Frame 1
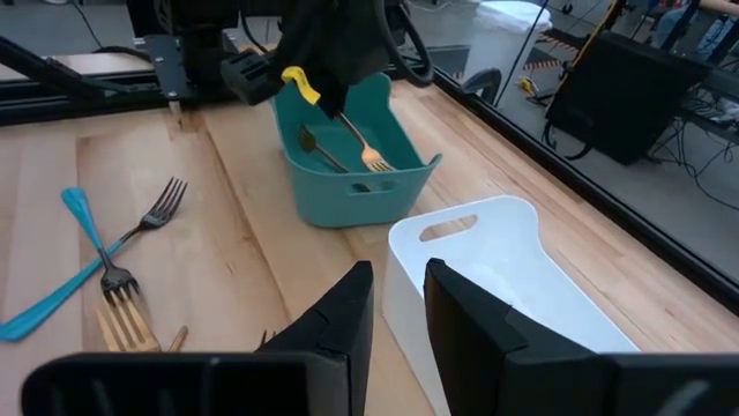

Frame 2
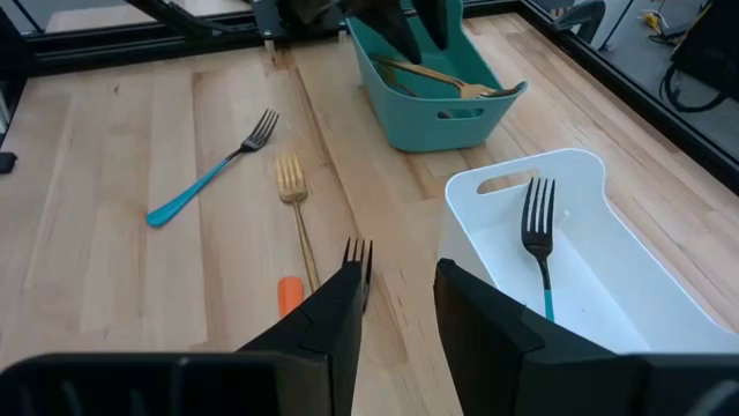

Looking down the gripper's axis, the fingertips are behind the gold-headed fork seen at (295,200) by 0.247 meters.
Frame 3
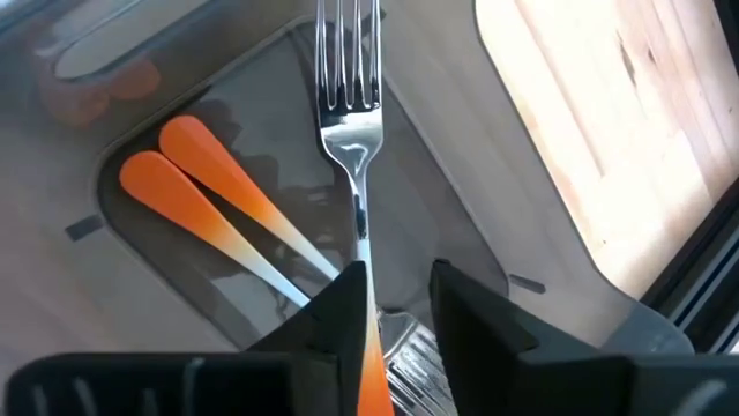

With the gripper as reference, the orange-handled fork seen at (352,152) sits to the left.
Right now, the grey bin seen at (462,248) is 0.089 meters from the gripper tips.
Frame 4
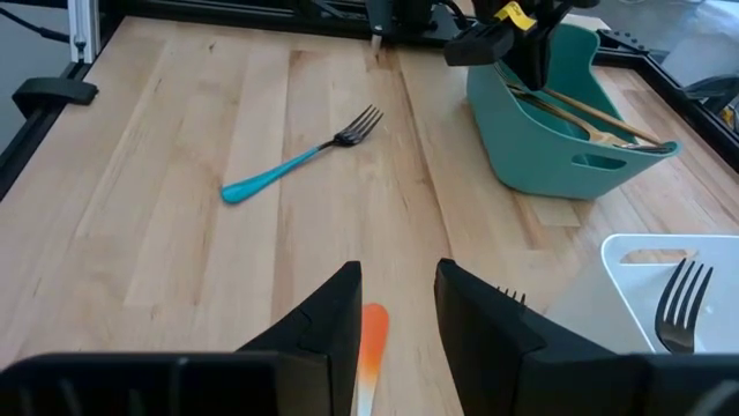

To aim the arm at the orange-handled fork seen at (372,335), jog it 0.007 meters to the left and 0.108 meters down.
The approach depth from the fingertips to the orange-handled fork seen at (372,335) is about 0.105 meters.
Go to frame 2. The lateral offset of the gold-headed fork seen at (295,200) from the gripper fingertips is 0.080 meters to the left.
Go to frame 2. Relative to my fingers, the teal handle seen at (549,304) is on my right.
